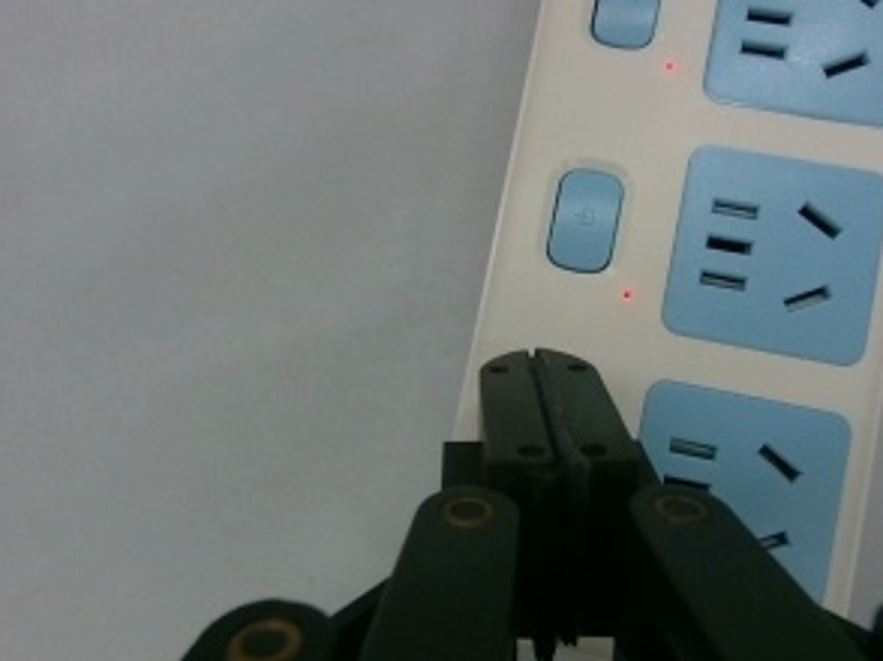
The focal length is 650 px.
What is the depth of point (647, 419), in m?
0.112
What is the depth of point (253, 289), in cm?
15.0
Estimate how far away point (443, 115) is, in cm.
15.1
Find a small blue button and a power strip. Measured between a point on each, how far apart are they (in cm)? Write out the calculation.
Small blue button: pixel (590, 199), depth ≈ 11.6 cm
Power strip: pixel (704, 232), depth ≈ 11.4 cm
Gap in the image plane ≈ 2.1 cm
Depth gap = 11.6 − 11.4 = 0.2 cm
Total distance = √(gap in the image plane² + depth gap²) = √(2.1² + 0.2²) = 2.1 cm
